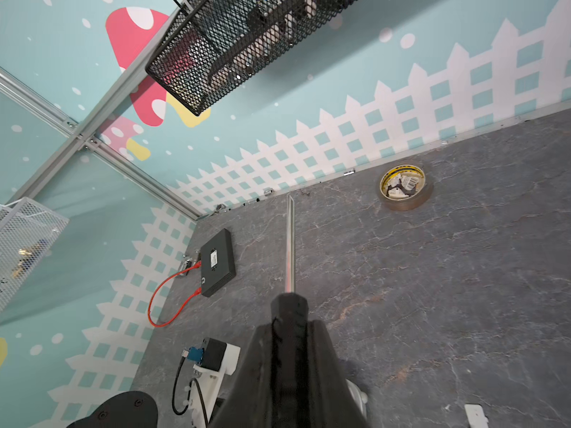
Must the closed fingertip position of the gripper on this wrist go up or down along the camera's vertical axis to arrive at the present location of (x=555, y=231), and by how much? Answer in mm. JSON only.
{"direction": "up", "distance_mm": 26}

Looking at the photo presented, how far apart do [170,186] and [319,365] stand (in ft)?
2.895

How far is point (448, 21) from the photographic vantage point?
0.362 metres

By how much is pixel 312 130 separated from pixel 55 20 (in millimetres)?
541

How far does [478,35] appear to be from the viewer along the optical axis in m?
0.368

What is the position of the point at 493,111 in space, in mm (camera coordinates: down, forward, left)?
(-186, 455, -403)

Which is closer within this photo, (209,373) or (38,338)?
(209,373)

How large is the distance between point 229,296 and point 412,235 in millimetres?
438

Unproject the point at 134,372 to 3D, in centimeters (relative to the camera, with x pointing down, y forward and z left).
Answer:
(42.3, 70.0, 43.3)

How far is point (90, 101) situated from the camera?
59.3 centimetres

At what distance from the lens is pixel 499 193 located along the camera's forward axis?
37.7 cm

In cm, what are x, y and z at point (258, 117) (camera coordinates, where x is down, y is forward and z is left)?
(-21.3, 55.8, 6.4)

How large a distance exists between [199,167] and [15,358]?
1.860 ft

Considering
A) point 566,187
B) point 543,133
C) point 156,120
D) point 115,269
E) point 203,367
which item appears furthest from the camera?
point 115,269

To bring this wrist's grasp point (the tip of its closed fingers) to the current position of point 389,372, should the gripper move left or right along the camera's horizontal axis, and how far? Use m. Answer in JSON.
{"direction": "right", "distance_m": 0.146}

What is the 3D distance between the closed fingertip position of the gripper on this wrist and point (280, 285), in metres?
0.447

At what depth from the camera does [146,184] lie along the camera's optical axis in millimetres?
802

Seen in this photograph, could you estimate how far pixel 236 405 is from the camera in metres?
0.061

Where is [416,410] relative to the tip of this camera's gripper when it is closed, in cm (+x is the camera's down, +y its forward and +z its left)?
(18.4, 21.2, -16.4)

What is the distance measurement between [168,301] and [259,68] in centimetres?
69.8

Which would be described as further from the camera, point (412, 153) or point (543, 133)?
point (412, 153)

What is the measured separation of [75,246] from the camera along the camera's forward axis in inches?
25.23

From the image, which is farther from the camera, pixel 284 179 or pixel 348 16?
pixel 284 179

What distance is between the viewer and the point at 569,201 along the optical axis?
1.064 feet

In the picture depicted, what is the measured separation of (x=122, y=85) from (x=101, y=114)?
0.132 m

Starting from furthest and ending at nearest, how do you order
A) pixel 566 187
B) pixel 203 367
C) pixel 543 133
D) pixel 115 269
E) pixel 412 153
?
1. pixel 115 269
2. pixel 412 153
3. pixel 543 133
4. pixel 566 187
5. pixel 203 367

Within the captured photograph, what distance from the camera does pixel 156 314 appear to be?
745 mm
